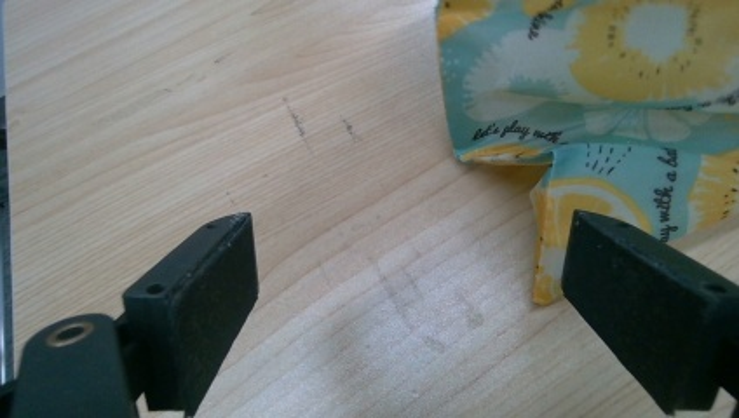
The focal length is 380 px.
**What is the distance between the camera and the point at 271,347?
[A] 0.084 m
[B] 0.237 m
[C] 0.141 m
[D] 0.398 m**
C

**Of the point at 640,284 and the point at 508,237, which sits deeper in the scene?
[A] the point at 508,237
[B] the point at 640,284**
A

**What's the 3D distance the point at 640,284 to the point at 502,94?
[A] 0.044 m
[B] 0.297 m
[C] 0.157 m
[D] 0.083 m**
D

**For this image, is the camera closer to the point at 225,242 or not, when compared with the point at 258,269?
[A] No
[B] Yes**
B

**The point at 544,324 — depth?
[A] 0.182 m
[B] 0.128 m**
B

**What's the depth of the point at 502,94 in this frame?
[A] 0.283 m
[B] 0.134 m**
B

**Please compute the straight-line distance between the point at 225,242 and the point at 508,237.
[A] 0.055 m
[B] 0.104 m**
B

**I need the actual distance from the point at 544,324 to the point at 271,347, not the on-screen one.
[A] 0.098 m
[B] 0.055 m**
A

